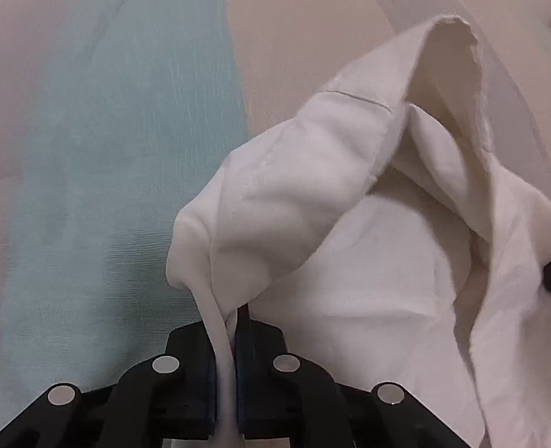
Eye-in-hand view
Prompt: Please determine whether the point at column 99, row 269 is closer to the camera than the point at column 362, row 143.
A. Yes
B. No
Response: B. No

Prompt: Report the depth value at the point at column 401, row 325.
A. 382 millimeters
B. 91 millimeters
C. 237 millimeters
D. 147 millimeters
Response: D. 147 millimeters

Prompt: Quick one: the point at column 469, row 369 or the point at column 286, row 111, which is farther out from the camera?
A. the point at column 286, row 111
B. the point at column 469, row 369
Response: A. the point at column 286, row 111

